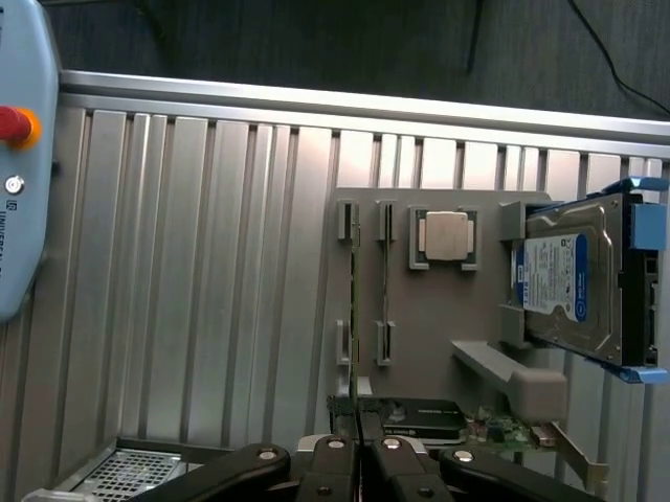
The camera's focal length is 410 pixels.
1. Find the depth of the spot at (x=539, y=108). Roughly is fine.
About 1293 mm.
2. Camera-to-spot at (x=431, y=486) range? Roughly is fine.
Maybe 84 mm.
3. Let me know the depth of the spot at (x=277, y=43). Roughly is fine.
Roughly 1276 mm from the viewpoint.
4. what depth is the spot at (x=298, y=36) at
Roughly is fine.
Somewhere near 1279 mm.
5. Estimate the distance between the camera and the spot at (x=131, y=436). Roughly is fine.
385 mm, roughly.
